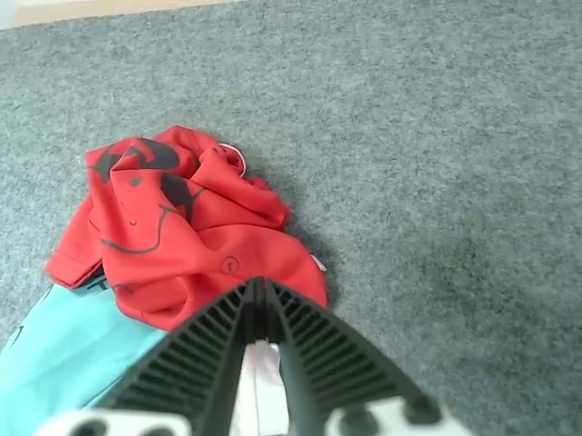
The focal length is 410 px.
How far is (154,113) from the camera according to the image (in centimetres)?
38.7

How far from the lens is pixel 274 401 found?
0.814 feet

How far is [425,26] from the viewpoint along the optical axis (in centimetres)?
36.9

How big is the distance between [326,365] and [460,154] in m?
0.270

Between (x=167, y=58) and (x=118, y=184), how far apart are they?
215mm

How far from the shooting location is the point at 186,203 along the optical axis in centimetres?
26.1

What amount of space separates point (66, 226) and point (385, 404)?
1.148 ft

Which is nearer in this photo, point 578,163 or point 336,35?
point 578,163

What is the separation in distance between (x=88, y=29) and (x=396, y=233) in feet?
1.298

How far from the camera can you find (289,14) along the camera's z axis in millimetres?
403

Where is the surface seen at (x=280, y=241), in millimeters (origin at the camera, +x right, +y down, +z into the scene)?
(-6, 15, 265)

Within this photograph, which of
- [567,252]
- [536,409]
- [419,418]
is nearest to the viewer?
[419,418]

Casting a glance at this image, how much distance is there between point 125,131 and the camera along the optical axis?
385 mm

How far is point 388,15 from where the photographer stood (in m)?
0.381

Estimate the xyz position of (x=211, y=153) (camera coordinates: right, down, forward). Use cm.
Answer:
(-5.3, -4.4, 27.8)

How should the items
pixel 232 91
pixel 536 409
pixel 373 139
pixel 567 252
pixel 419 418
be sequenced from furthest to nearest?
pixel 232 91 > pixel 373 139 > pixel 567 252 > pixel 536 409 > pixel 419 418

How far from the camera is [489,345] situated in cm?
26.5

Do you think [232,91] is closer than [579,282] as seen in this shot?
No

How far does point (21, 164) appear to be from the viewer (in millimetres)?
391

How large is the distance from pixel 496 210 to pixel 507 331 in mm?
85

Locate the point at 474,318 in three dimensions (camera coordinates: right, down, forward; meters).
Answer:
(0.122, 0.066, 0.272)

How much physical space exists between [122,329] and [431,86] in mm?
299

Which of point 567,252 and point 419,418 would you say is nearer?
point 419,418
